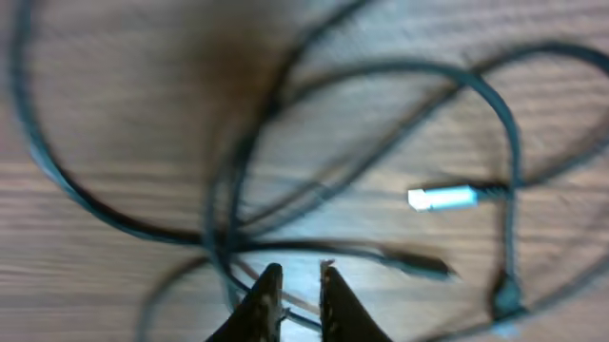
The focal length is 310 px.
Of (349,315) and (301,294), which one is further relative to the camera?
(301,294)

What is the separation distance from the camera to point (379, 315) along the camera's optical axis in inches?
6.99

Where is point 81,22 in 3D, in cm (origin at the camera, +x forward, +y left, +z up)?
(11.3, 8.3, 5.5)

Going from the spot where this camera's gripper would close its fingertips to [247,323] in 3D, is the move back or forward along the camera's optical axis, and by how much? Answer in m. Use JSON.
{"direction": "back", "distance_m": 0.036}

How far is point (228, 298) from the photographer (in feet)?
0.542

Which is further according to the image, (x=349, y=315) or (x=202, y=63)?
(x=202, y=63)

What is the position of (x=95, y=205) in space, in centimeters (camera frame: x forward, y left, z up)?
(14.1, 9.7, -1.6)

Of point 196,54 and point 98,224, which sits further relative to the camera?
point 98,224

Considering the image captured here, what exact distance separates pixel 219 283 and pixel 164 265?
0.029 m

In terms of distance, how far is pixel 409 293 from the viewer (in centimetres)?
17.2

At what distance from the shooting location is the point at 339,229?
15.3 cm

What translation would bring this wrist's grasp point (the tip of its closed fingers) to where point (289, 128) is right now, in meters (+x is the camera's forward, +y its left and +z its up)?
(0.037, 0.006, 0.052)

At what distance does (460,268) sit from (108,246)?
18.2cm

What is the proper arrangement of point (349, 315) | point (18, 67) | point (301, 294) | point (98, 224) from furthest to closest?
1. point (301, 294)
2. point (98, 224)
3. point (18, 67)
4. point (349, 315)

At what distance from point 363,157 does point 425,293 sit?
92mm

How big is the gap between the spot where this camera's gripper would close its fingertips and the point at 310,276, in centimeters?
7.2

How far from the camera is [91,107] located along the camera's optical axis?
4.91 inches

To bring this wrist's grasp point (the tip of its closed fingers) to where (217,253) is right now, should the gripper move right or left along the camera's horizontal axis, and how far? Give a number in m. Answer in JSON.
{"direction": "left", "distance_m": 0.043}

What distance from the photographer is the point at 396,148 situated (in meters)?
0.139

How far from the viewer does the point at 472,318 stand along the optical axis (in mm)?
183

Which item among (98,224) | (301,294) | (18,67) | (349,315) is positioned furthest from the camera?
(301,294)

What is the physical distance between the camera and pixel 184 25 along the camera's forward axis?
0.378 feet

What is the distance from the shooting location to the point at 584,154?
5.72 inches

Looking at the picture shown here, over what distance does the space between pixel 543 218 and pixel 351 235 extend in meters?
0.100

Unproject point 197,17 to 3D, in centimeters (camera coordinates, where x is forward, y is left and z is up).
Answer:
(11.5, 4.0, 5.7)

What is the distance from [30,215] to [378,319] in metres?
0.185

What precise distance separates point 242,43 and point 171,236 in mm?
96
